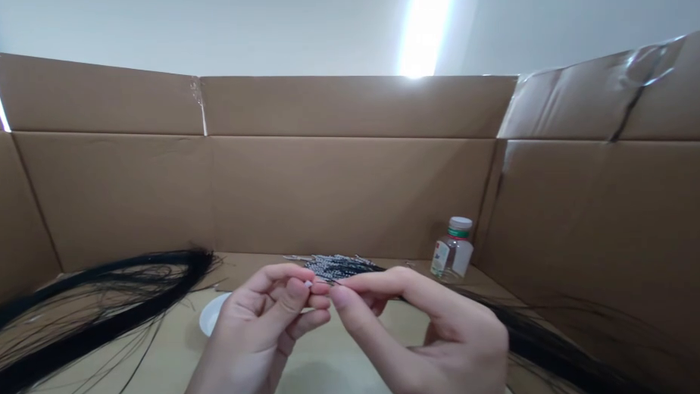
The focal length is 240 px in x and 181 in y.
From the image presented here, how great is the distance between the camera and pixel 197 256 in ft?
1.937

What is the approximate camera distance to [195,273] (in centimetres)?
53.9

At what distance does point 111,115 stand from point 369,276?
67.5 centimetres

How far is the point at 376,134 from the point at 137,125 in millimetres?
586

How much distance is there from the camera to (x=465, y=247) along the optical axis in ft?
2.139

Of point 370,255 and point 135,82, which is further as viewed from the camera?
point 370,255

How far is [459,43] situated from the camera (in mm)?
720

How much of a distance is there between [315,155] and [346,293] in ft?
1.715

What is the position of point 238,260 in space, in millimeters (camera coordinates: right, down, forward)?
(-313, 239, 630)

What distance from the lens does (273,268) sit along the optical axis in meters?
0.185

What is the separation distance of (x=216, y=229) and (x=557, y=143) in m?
0.815

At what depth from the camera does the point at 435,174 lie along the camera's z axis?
0.691 metres

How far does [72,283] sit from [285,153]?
65.3 cm

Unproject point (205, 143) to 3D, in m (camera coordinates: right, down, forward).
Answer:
(-0.364, -0.180, 0.525)

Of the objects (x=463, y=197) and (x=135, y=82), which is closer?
(x=135, y=82)

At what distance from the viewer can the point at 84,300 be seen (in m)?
0.393

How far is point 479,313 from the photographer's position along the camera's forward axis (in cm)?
14.7

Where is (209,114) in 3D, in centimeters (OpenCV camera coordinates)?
(-34.1, -26.9, 50.5)

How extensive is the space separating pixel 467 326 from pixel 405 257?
0.650 meters

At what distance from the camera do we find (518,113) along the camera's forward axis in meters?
0.626
